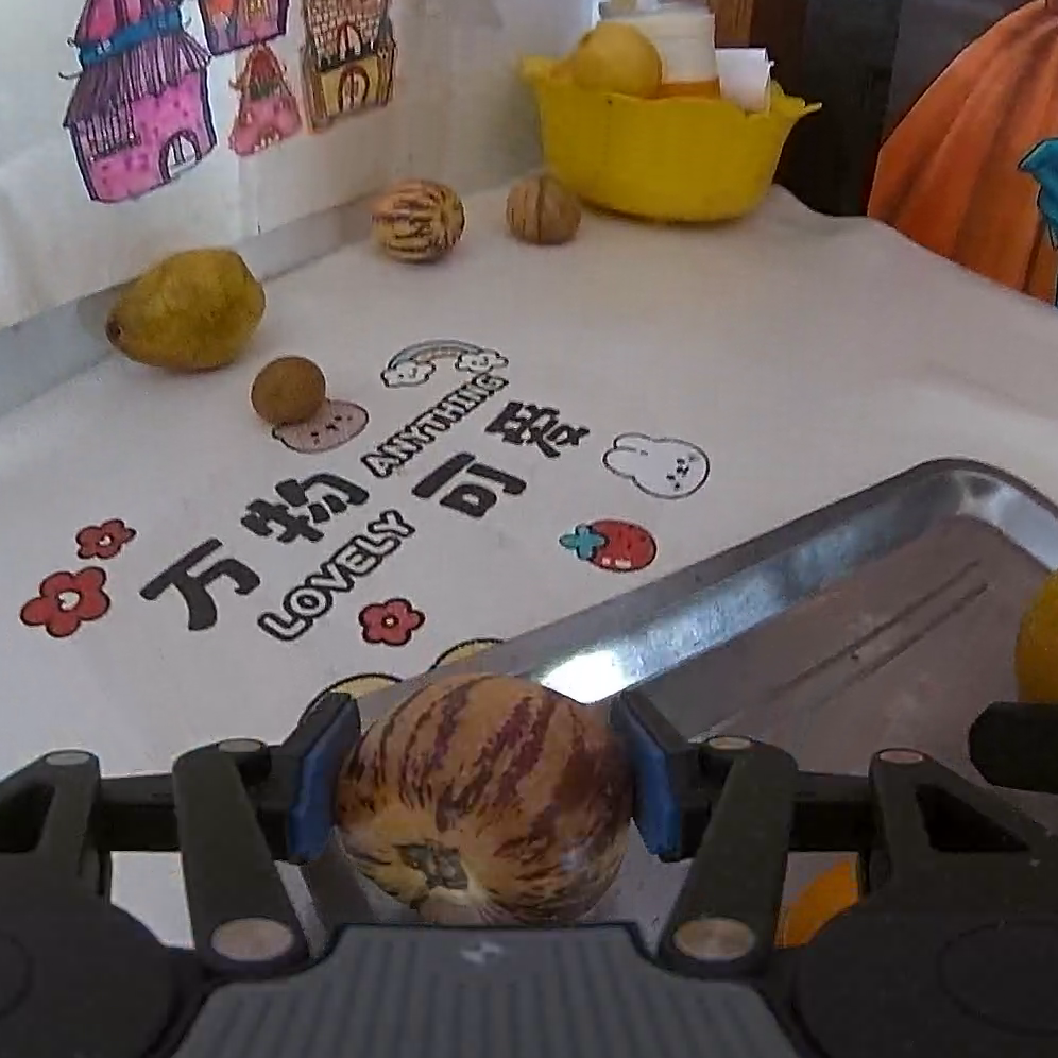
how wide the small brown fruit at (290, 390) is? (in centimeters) 3.0
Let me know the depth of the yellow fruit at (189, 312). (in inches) 12.3
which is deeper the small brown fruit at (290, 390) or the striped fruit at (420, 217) striped fruit
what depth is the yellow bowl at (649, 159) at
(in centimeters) 46.4
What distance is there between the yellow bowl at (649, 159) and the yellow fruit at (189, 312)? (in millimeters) 312
